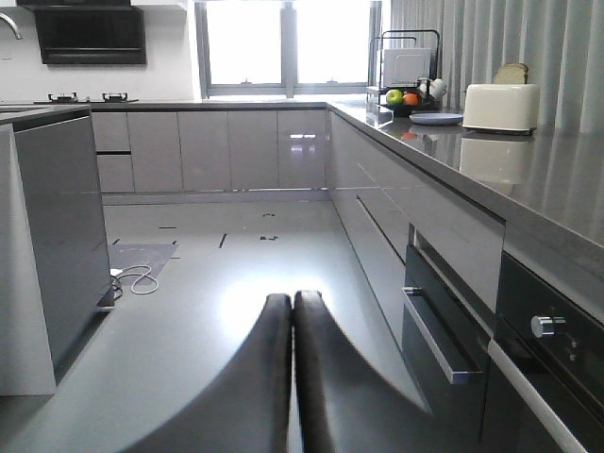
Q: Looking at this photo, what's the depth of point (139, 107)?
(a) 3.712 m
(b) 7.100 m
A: a
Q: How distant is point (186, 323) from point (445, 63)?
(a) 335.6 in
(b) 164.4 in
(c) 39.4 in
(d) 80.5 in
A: d
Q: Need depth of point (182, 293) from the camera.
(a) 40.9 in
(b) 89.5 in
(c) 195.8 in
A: b
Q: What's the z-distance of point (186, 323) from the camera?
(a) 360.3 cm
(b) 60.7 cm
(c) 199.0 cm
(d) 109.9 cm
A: c
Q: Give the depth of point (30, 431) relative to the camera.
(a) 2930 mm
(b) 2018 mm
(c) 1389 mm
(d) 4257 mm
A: c
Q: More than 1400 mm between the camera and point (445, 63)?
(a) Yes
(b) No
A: a
